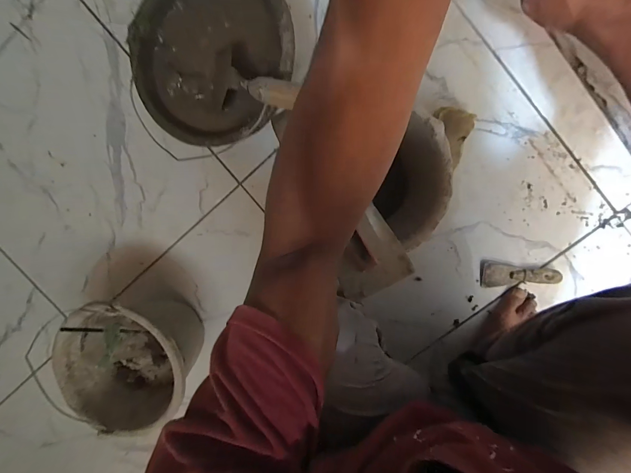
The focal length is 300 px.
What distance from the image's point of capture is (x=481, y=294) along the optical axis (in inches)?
23.52

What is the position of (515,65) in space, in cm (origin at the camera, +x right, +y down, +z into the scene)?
(35.4, -30.3, 53.4)

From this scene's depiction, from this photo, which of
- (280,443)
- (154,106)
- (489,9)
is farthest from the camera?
(489,9)

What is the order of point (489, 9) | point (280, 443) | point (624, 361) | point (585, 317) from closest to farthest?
point (280, 443)
point (624, 361)
point (585, 317)
point (489, 9)

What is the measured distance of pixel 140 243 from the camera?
0.636 metres

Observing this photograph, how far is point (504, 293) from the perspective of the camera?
595mm

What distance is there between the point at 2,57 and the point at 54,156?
0.210 meters

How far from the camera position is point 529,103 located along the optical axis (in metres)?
0.541

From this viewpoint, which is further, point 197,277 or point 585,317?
point 197,277

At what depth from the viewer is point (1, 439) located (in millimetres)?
757

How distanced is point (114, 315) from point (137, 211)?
0.227m

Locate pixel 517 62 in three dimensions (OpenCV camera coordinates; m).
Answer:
(0.357, -0.307, 0.532)

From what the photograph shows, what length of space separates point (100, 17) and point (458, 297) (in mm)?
885

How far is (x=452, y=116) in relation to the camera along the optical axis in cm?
49.2

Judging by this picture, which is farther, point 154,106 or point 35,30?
point 35,30

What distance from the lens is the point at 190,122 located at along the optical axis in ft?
1.523

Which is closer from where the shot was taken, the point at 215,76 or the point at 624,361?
the point at 624,361

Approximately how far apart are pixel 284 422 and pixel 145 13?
539 millimetres

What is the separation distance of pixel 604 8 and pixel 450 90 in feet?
0.984

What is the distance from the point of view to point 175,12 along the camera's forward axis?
0.438 meters

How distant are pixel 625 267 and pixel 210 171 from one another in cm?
82.4

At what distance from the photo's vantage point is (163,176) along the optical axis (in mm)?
620

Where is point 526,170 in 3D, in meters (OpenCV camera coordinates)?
(0.390, -0.122, 0.558)
